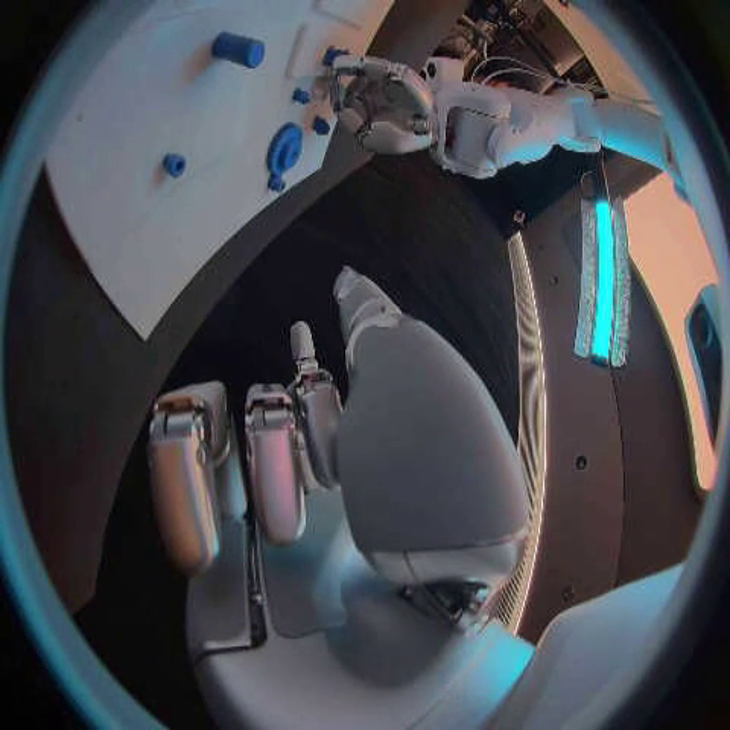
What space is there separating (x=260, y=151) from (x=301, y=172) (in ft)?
0.47

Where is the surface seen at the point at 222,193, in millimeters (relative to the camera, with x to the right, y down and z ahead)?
(-149, -150, 165)

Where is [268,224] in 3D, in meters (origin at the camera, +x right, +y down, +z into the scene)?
(-0.165, -0.206, 0.320)

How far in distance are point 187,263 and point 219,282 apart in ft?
0.34

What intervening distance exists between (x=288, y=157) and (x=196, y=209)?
12.9 cm

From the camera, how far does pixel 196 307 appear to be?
0.25m

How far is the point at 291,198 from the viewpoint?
13.24 inches

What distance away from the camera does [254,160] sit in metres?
0.18

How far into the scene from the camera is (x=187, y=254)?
168 millimetres

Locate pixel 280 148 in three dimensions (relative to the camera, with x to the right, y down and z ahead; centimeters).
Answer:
(-9.7, -21.5, 18.9)

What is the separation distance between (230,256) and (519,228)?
3093 mm

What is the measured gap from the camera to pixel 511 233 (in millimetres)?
2049

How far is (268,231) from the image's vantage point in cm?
33.7

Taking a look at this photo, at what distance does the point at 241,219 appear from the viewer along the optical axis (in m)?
0.23

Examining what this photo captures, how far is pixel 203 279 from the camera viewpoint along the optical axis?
0.740 ft

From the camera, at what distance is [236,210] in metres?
0.21
